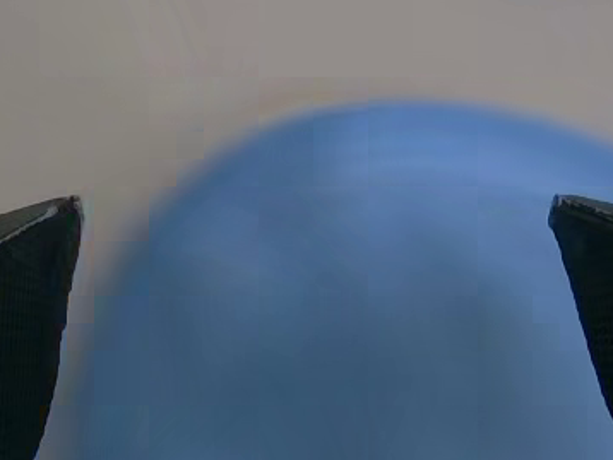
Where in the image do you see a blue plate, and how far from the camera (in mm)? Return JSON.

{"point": [394, 330], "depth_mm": 167}

